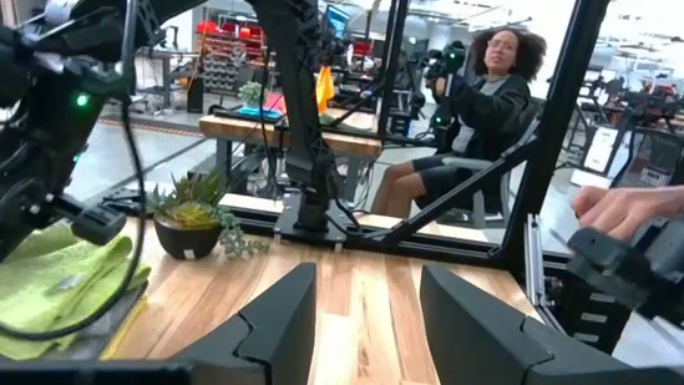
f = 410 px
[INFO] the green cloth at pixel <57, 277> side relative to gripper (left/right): Left
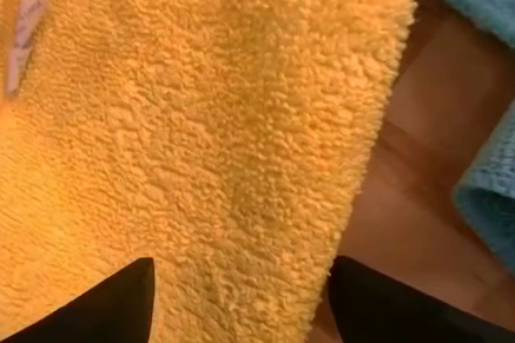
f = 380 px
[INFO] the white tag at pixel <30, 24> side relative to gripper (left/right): Left
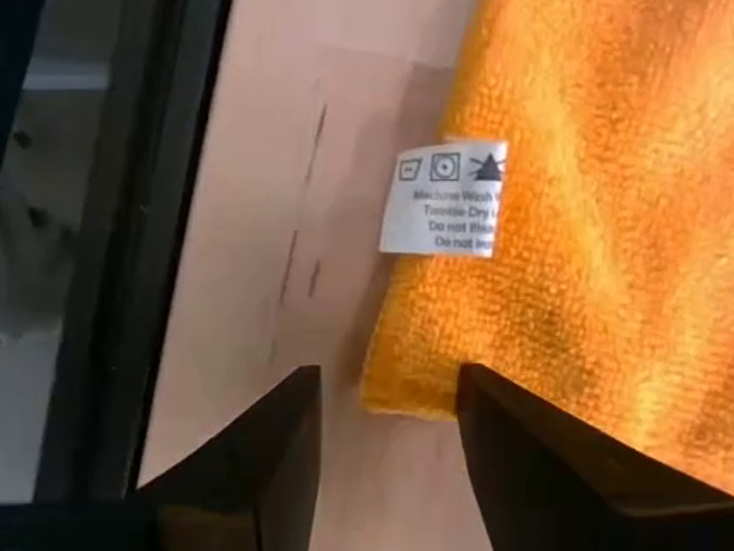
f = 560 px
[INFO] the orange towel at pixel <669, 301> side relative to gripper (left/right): Right
